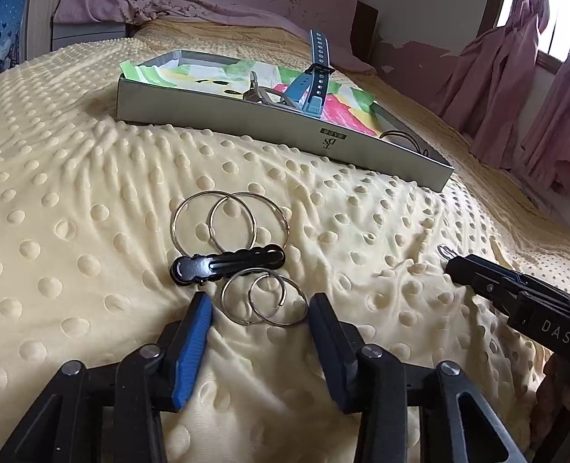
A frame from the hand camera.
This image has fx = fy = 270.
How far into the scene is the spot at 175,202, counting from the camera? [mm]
In camera coordinates, the spot at 175,202 has a depth of 136 millimeters.
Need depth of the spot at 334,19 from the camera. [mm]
The spot at 334,19 appears at a camera distance of 1304 millimeters.
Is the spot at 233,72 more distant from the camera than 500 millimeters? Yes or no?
No
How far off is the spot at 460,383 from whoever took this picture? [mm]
The depth at the spot at 460,383 is 59 millimeters.
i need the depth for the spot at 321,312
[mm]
In this image, the depth of the spot at 321,312 is roughly 100 millimeters.
